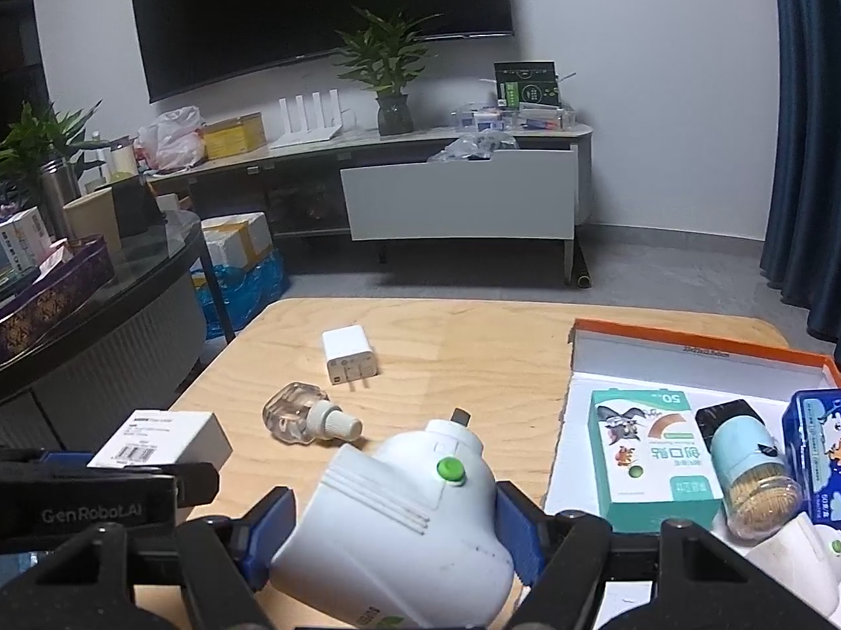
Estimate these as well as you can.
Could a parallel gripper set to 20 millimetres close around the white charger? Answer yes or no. No
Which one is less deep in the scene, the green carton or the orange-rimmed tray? The nearer one is the green carton.
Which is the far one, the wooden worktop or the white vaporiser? That's the wooden worktop.
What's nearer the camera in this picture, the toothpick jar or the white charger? The toothpick jar.
